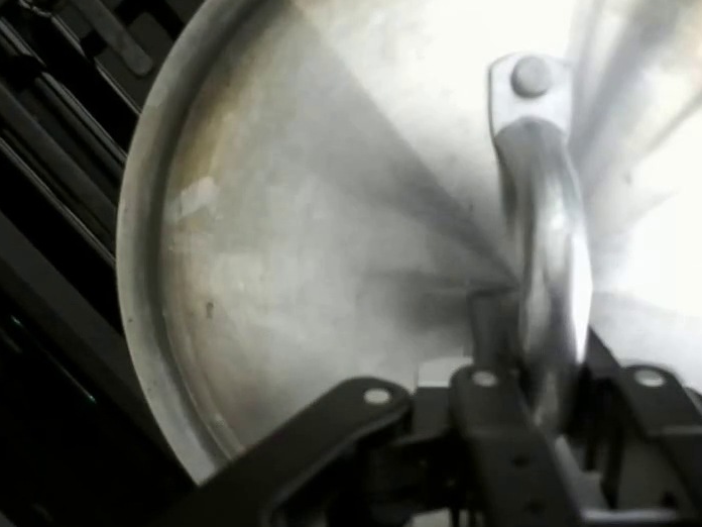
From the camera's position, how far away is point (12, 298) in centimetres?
31.4

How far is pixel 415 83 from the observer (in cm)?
18.5

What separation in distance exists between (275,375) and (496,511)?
0.116 m

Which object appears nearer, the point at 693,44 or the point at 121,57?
the point at 693,44

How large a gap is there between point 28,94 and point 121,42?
0.056 metres

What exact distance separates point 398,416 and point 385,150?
3.52 inches

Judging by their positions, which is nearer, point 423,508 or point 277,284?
point 423,508

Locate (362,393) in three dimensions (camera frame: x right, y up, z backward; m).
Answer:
(0.002, -0.021, -0.120)

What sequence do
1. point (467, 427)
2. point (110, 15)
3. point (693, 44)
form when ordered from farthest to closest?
point (110, 15), point (693, 44), point (467, 427)

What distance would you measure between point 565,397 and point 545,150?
0.172ft

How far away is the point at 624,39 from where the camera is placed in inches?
6.95

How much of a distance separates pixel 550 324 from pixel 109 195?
0.710ft

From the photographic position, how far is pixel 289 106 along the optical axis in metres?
0.192

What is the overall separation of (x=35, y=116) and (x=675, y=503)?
282 millimetres

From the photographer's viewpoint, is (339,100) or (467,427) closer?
(467,427)

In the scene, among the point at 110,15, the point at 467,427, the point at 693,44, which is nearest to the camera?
the point at 467,427

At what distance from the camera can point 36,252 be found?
309 mm

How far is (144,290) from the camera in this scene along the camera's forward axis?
0.201m

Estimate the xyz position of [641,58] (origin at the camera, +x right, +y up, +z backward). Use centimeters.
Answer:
(7.1, 5.0, -17.6)

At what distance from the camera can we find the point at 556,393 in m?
0.143

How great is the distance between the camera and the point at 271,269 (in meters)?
0.195

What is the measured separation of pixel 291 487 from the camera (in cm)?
9.8

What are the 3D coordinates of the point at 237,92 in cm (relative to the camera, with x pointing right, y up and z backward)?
(-3.0, 4.5, -19.5)
